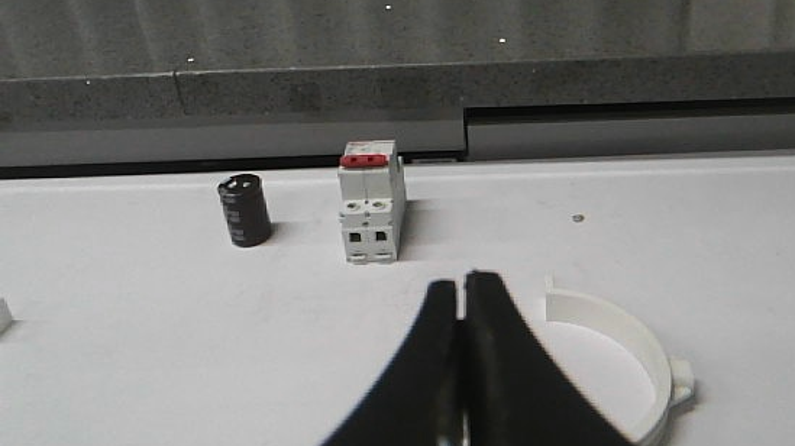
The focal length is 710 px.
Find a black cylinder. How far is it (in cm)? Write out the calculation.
Position in the image: (239, 190)
Edges: (236, 175), (255, 245)
Size in the image = √((255 − 236)² + (245 − 175)²) = 73 px
True size ≈ 5.3 cm
Distance from the camera = focal length × true size / size in the image = 710 × 5.3 / 73 = 51.5 cm
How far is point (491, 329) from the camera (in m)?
0.093
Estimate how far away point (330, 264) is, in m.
0.501
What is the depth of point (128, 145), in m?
0.622
